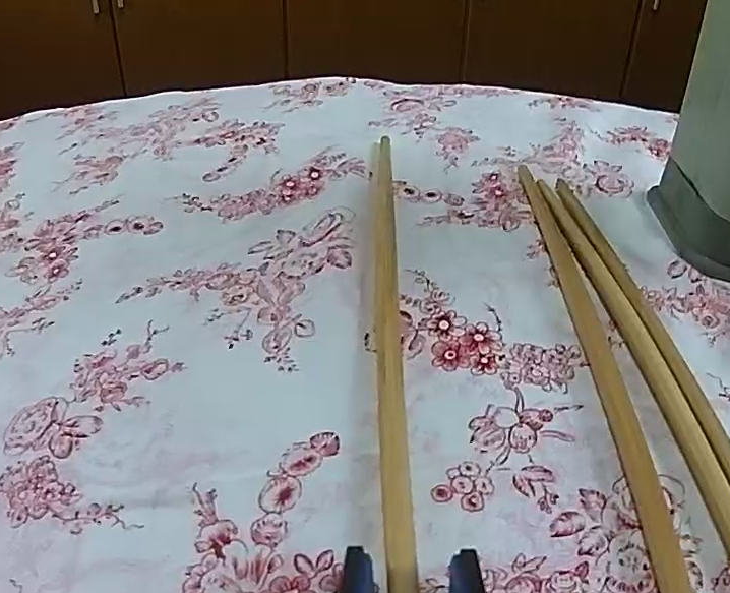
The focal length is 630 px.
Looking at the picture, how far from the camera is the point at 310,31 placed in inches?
50.47

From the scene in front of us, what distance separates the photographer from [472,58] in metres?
1.32

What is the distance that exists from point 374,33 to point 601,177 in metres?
1.16

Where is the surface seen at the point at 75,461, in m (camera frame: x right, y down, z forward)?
(-0.076, 0.040, 0.146)

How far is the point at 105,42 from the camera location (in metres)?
1.26

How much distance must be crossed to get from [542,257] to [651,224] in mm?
59

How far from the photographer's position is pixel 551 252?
21.1 centimetres

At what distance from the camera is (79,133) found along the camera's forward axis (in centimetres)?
29.9

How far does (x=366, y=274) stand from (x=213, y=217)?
0.226 feet

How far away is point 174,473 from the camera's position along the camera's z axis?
0.472ft

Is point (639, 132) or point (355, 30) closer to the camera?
point (639, 132)

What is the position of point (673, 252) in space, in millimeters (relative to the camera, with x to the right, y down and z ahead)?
(116, -21, 218)

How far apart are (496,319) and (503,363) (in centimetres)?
1.9

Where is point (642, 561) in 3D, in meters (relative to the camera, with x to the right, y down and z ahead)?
(0.064, 0.059, 0.124)

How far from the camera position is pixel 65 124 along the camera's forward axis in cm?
31.3

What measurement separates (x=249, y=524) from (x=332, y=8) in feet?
4.28

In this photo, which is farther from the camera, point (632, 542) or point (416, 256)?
point (416, 256)

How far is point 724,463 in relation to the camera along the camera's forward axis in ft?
0.46

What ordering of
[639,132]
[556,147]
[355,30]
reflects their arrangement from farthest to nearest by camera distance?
1. [355,30]
2. [639,132]
3. [556,147]

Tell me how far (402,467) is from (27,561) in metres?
0.10

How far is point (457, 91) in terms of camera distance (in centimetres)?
32.5

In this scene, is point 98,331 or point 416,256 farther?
point 416,256

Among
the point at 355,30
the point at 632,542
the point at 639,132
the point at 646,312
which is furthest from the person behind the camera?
the point at 355,30
